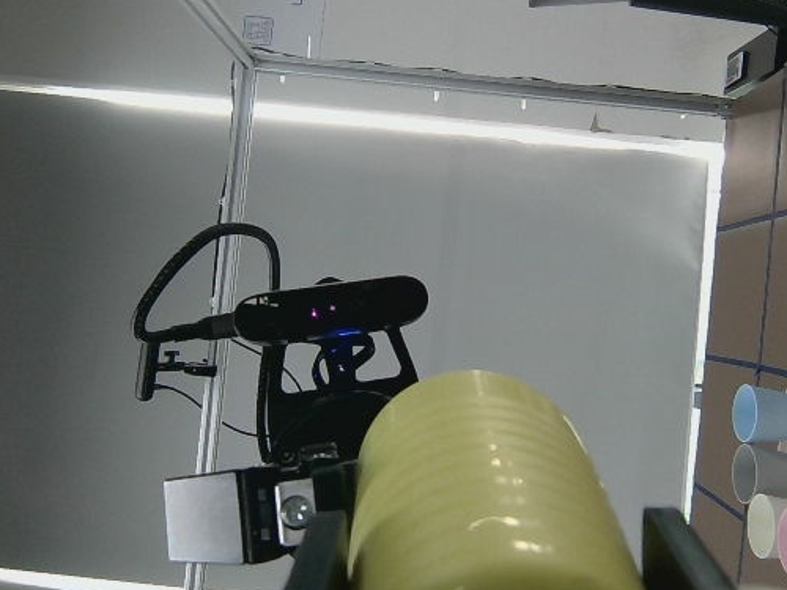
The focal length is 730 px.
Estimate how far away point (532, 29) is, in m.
2.24
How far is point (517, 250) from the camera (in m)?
2.08
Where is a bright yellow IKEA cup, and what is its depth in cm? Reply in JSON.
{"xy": [491, 557], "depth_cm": 11.2}
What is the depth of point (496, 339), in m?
2.08
